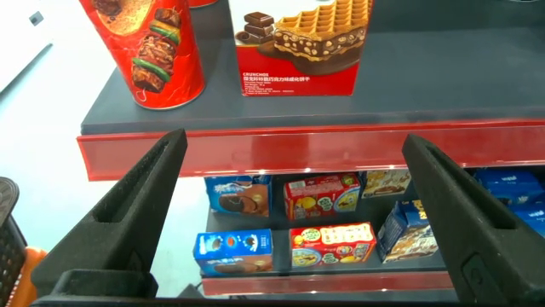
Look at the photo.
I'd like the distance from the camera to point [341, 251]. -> 49.0 cm
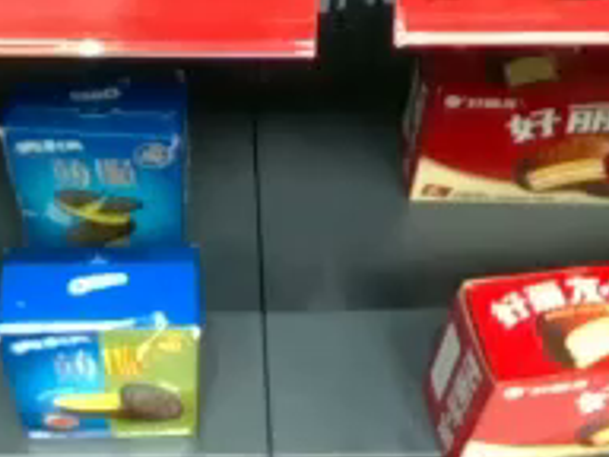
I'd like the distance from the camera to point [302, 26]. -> 25.0 cm
